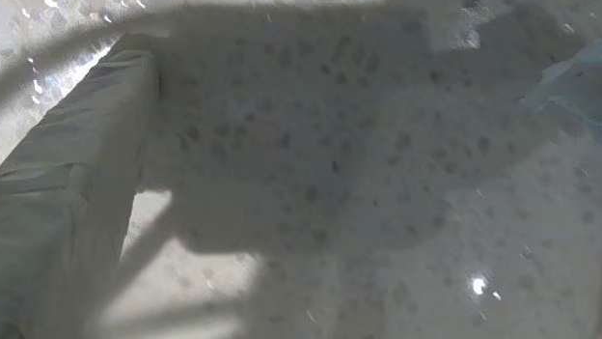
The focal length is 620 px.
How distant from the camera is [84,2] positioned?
0.14 m

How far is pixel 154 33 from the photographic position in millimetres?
139

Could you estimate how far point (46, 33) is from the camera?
0.456 feet

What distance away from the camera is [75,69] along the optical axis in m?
0.14

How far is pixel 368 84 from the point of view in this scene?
14.4 centimetres

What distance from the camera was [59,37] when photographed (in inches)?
5.48

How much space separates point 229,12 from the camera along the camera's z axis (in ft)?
0.46
